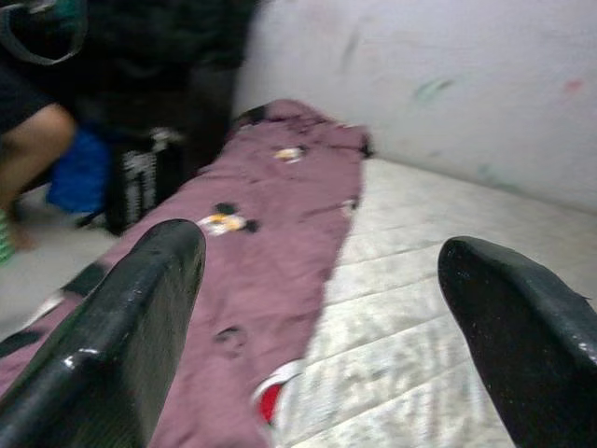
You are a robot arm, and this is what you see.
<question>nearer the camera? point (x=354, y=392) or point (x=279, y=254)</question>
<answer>point (x=354, y=392)</answer>
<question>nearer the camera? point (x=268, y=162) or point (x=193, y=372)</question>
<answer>point (x=193, y=372)</answer>
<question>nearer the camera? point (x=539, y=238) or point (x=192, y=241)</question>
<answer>point (x=192, y=241)</answer>
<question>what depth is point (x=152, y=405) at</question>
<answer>0.071 m</answer>
